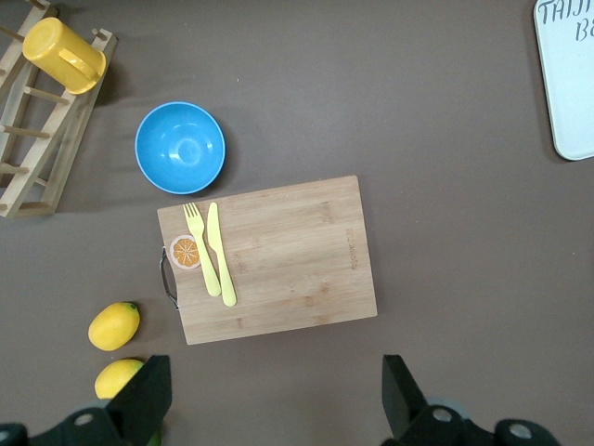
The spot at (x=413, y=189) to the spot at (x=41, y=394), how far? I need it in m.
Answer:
Best guess: 0.746 meters.
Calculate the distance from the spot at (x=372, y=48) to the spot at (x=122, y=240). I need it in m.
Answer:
Roughly 0.516 meters in a straight line.
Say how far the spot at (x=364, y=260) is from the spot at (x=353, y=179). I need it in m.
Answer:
Looks like 0.133 meters.
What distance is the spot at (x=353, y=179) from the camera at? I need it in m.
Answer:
0.574 meters, roughly.
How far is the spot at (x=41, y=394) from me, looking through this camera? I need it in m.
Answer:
I'd estimate 0.640 meters.
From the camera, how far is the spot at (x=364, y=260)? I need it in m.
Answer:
Roughly 0.591 meters from the viewpoint.
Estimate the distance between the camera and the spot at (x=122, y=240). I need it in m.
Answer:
About 0.605 meters from the camera.
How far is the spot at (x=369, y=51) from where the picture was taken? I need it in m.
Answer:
About 0.564 meters.
